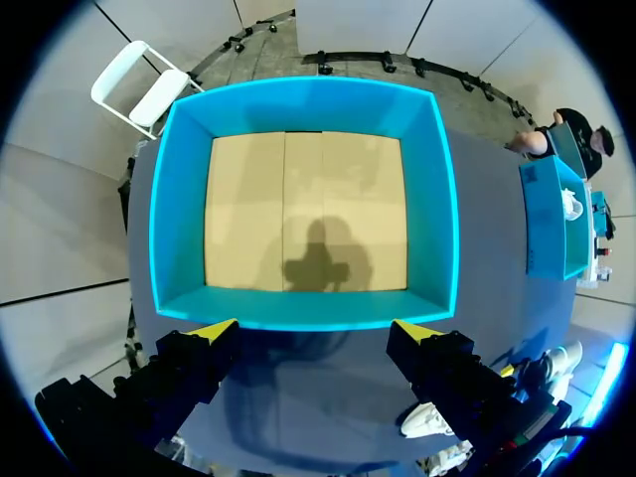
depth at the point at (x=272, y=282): 34.0 centimeters
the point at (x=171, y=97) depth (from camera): 68.1 centimeters
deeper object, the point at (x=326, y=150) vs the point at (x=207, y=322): the point at (x=326, y=150)
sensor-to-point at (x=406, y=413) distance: 34.6 centimeters
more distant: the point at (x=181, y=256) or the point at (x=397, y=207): the point at (x=397, y=207)
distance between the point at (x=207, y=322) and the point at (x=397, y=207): 33.4 centimeters
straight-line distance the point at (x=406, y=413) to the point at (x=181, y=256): 57.9 centimeters
